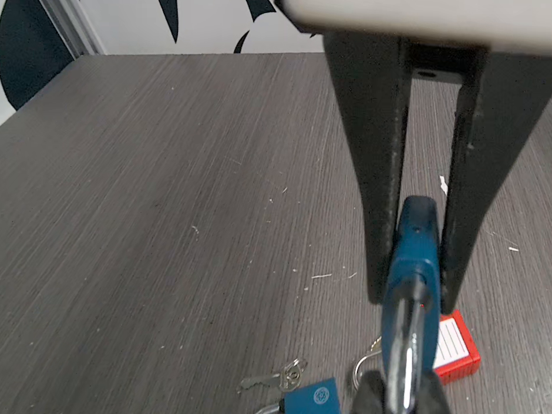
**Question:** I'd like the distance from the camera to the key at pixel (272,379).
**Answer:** 30.5 cm.

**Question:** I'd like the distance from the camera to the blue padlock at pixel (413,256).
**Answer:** 10.4 cm.

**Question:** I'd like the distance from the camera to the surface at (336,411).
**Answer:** 26.4 cm.

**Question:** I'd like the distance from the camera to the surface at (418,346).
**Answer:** 8.6 cm.

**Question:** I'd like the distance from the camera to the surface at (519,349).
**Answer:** 26.3 cm.

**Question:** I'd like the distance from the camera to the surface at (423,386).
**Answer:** 8.2 cm.

